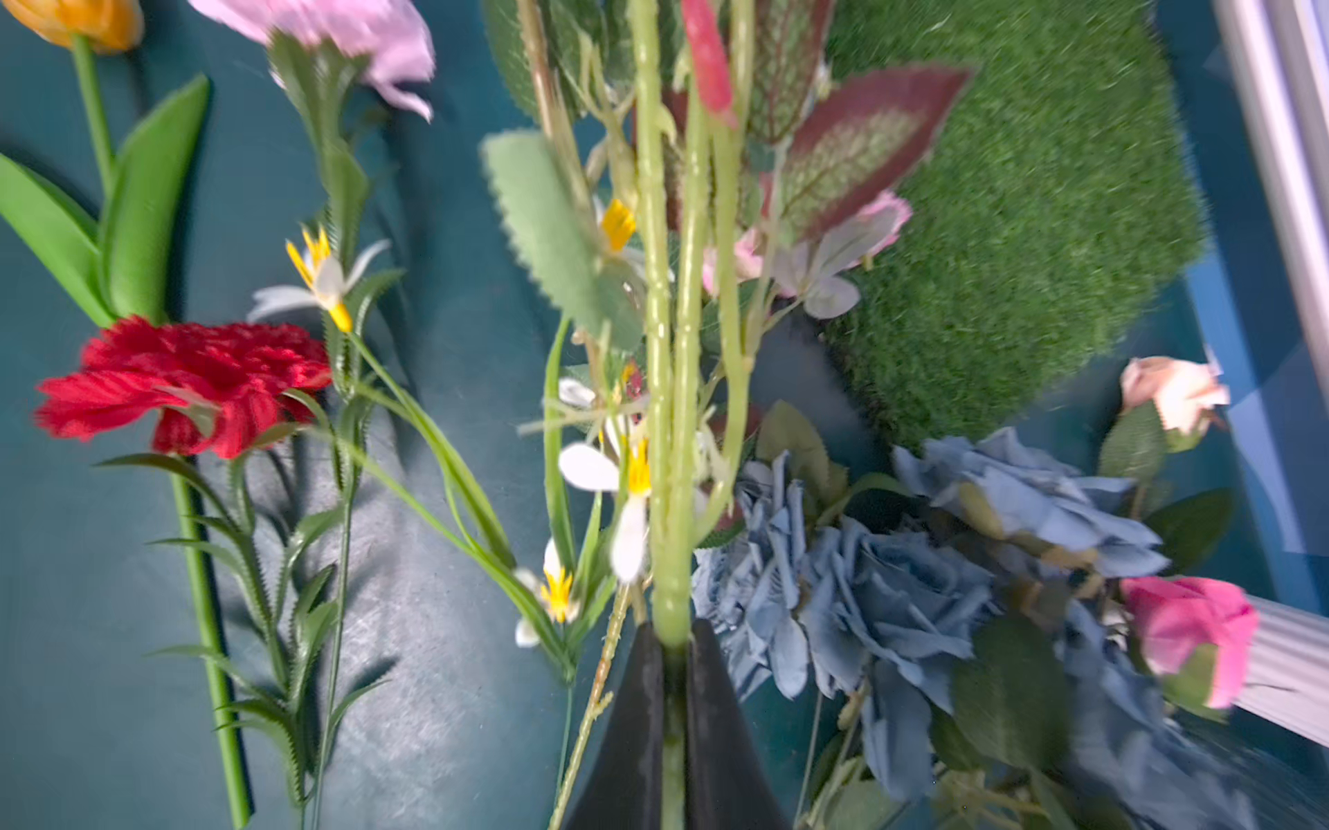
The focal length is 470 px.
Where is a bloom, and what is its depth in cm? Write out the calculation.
Location: (214, 375)
Edge pixels: (179, 453), (186, 323)
Size in the image = √((186 - 179)² + (453 - 323)²) = 130 px
Physical size ≈ 4.6 cm
Distance = focal length · physical size / size in the image = 470 · 4.6 / 130 = 16.6 cm
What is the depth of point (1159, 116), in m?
0.32
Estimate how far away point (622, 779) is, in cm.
6.3
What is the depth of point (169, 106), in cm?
18.8
